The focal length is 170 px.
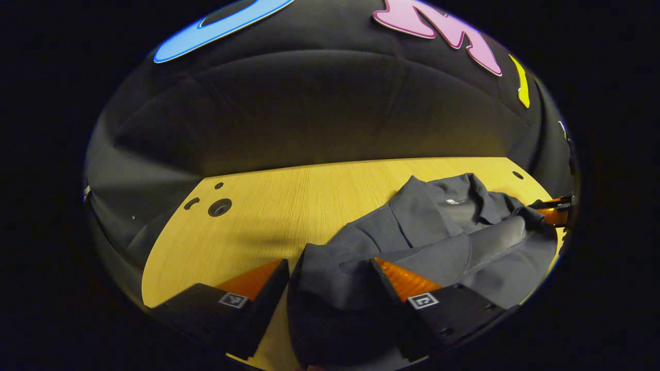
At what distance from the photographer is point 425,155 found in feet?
1.12

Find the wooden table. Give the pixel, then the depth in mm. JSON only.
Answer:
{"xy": [258, 221], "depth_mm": 229}

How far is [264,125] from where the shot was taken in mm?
248

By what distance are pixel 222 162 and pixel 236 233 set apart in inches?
7.70

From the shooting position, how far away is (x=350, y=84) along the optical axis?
0.20 meters

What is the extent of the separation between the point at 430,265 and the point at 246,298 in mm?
176

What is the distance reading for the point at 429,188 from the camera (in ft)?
0.80

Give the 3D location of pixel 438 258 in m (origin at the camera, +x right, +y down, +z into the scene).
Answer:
(0.124, 0.091, 0.144)

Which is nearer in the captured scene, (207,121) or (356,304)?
(356,304)

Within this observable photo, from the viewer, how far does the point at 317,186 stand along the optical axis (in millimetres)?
286

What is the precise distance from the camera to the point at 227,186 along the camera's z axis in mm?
305

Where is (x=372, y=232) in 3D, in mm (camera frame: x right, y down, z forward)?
(52, 62, 194)

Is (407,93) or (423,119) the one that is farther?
(423,119)

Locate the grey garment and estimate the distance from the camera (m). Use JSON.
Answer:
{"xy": [438, 242], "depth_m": 0.162}

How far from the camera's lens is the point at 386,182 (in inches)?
11.27

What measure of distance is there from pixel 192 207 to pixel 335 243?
0.30 m

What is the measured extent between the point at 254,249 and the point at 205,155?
10.06 inches

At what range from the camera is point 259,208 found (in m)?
0.25

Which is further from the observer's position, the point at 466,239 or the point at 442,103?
the point at 442,103
